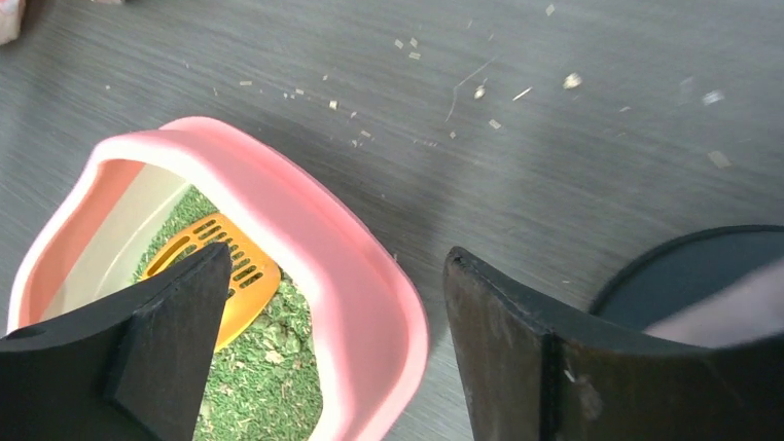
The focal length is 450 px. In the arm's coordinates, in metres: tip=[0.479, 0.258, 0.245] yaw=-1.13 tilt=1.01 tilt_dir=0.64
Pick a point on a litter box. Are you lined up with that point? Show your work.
Litter box: pixel (370, 318)
Going straight down, the gripper lands at: (420, 250)
Error right in the image ≈ -0.014 m
Error up in the image ≈ -0.039 m
Image right, in the arm's axes = (cos(yaw), sin(yaw)) = (cos(-1.13), sin(-1.13)) = (0.427, -0.904)
Image up, in the arm's axes = (-sin(yaw), cos(yaw)) = (0.904, 0.427)
Move = error right * image right + error up * image up = -0.014 * (0.427, -0.904) + (-0.039) * (0.904, 0.427) = (-0.041, -0.004) m
Target = tip + move = (0.479, 0.258) + (-0.041, -0.004) = (0.438, 0.254) m
Length of the move = sqrt((-0.041)^2 + (-0.004)^2) = 0.041 m
Lined up (within 0.02 m)? 0.041 >= 0.02, so no
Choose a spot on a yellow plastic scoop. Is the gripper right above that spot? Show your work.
Yellow plastic scoop: pixel (255, 281)
Going straight down, the gripper lands at: (420, 250)
Error right in the image ≈ -0.127 m
Error up in the image ≈ -0.025 m
Image right, in the arm's axes = (cos(yaw), sin(yaw)) = (cos(-1.13), sin(-1.13)) = (0.427, -0.904)
Image up, in the arm's axes = (-sin(yaw), cos(yaw)) = (0.904, 0.427)
Move = error right * image right + error up * image up = -0.127 * (0.427, -0.904) + (-0.025) * (0.904, 0.427) = (-0.077, 0.104) m
Target = tip + move = (0.479, 0.258) + (-0.077, 0.104) = (0.402, 0.362) m
Length of the move = sqrt((-0.077)^2 + 0.104^2) = 0.129 m
Lined up (within 0.02 m)? 0.129 >= 0.02, so no
